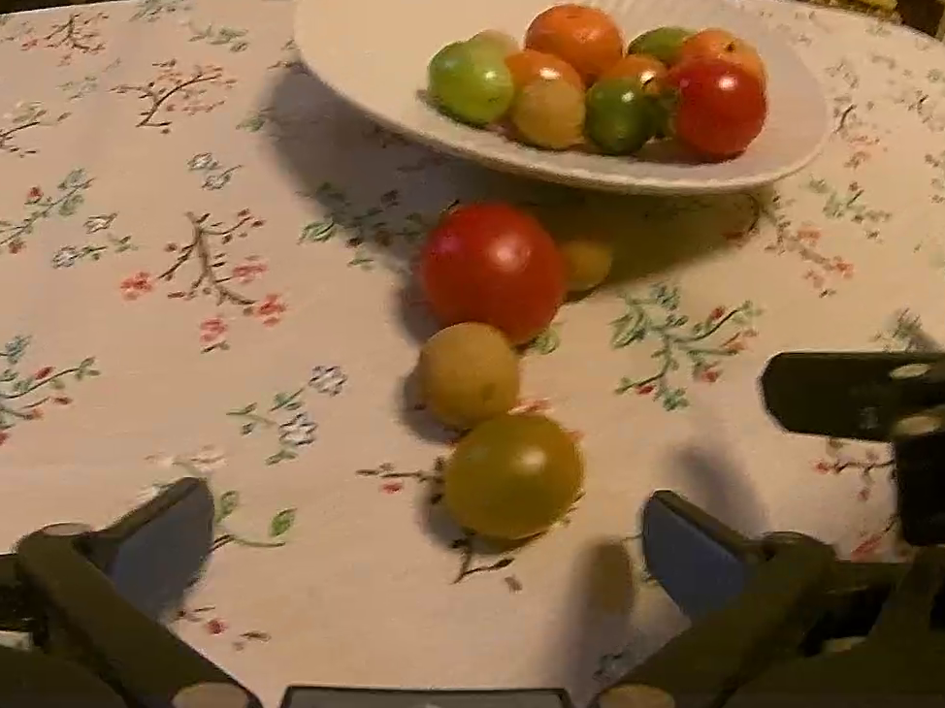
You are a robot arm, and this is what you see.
If the image were rotated 90 degrees clockwise, would the red tomato at <720, 107> be below or above the yellow-green tomato at <513, 475>?
a) below
b) above
a
From the camera's viewpoint, should the red tomato at <720, 107> be moved right or left to close the sideways gap to the tan round fruit at <468, 373>?
a) right
b) left
b
If you pan a magnifier downward starting at the photo's top edge, which of the red tomato at <720, 107> or the yellow-green tomato at <513, 475> does it pass over first?
a) the yellow-green tomato
b) the red tomato
b
